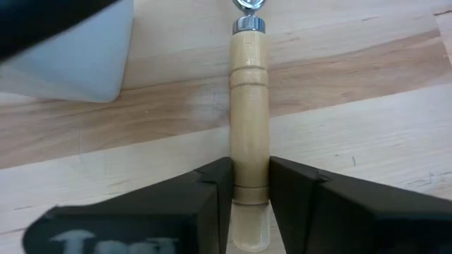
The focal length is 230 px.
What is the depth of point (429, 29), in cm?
11.5
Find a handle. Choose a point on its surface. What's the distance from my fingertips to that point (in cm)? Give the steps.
Where the fingertips would meet: at (248, 169), depth: about 11.0 cm
Handle: at (250, 137), depth: about 9.2 cm
Ahead = object depth - fingertip depth = 9.2 - 11.0 = -1.8 cm
Right of the fingertips: about -0.1 cm
Down from the fingertips: about -1.6 cm
Distance = sqrt(ahead^2 + right^2 + down^2) = sqrt((-1.8)^2 + (-0.1)^2 + (-1.6)^2) = 2.4 cm
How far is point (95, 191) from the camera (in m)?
0.101
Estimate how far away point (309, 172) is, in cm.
7.0
